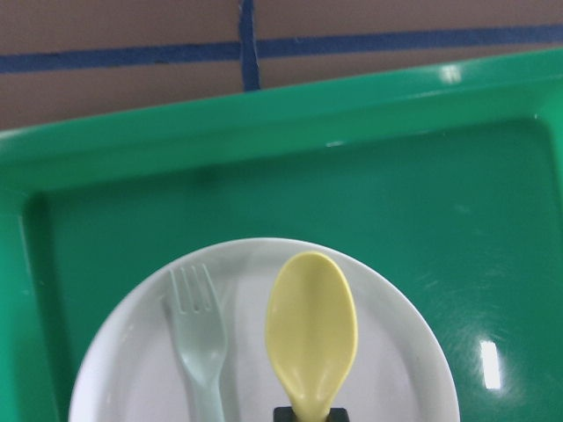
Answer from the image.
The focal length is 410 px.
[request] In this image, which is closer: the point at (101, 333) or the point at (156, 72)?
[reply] The point at (101, 333).
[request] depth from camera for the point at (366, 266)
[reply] 19.0 cm.
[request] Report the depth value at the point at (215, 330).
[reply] 19.6 cm.
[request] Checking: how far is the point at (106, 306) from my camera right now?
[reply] 20.3 cm.
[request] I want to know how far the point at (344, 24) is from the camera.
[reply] 21.8 cm.
